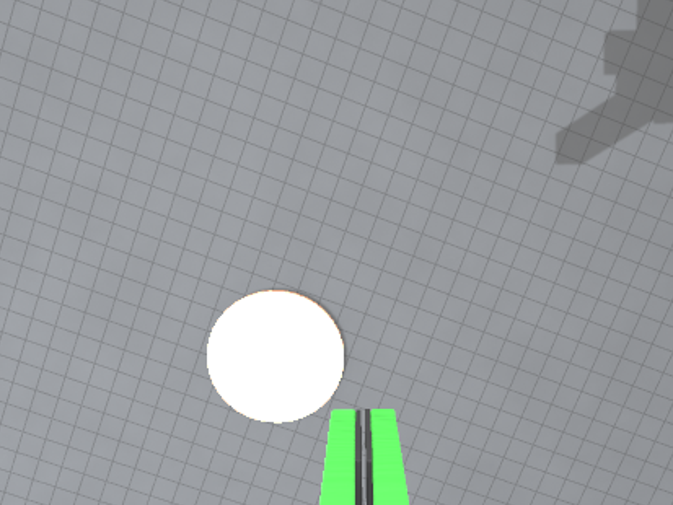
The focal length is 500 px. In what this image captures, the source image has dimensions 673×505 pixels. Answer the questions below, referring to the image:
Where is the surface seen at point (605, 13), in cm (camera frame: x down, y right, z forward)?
(-16.3, 18.3, 32.8)

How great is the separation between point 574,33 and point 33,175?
38.7 centimetres

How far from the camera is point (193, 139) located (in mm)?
353

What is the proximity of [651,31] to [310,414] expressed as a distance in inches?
14.34

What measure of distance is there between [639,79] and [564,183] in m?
0.087

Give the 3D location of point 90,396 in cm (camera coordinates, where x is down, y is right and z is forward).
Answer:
(10.7, -18.2, 38.7)

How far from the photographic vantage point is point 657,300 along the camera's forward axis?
0.358 m

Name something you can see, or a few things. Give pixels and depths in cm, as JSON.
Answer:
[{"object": "coaster", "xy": [276, 355], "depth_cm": 37.2}]

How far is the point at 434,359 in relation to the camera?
1.221 feet

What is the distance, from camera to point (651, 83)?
0.334m

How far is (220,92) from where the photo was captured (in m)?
0.347

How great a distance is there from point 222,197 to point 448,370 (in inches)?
8.19

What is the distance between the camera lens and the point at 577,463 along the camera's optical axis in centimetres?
38.1

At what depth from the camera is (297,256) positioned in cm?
36.3

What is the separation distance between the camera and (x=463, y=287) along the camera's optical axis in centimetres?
36.2
